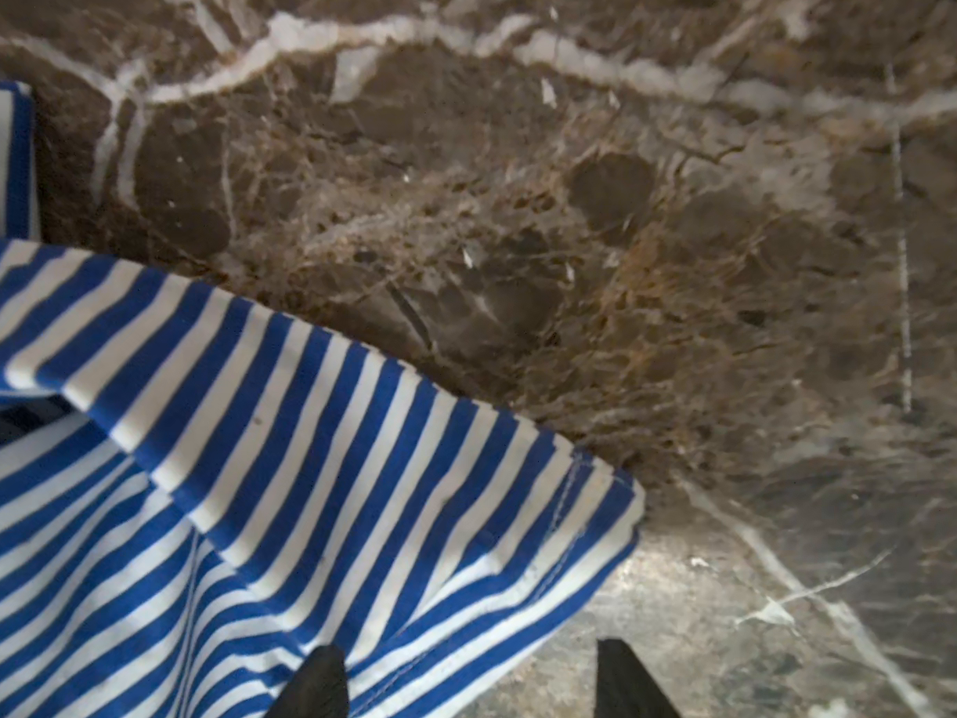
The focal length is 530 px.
What's the offset between my fingertips and the cloth at pixel (76, 487), per axis of my own frame?
A: left 8 cm; down 2 cm; forward 2 cm
B: right 8 cm; down 2 cm; forward 2 cm
C: right 8 cm; up 2 cm; forward 2 cm
D: left 8 cm; up 2 cm; forward 2 cm
Answer:
D
